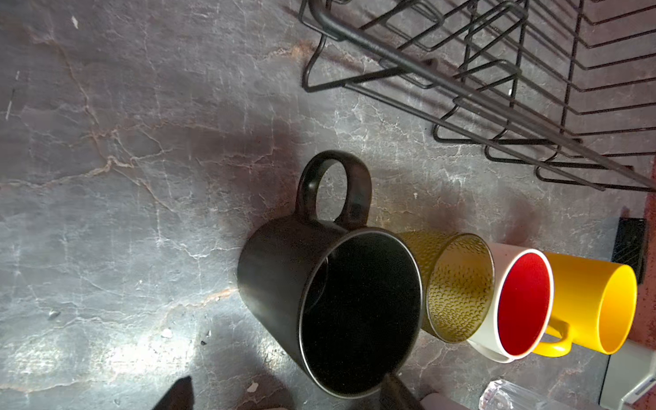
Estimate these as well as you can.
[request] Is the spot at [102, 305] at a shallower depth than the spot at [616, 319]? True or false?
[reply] true
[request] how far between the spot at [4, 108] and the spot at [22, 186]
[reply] 3.8 cm
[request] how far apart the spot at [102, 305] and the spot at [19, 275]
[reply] 4.5 cm
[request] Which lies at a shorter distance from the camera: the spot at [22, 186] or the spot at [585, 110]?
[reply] the spot at [22, 186]
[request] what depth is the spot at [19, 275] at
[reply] 14.0 cm
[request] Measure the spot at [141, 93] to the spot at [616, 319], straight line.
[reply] 46.9 cm
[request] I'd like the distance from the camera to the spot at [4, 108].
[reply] 13.7 cm
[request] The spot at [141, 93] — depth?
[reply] 17.3 cm
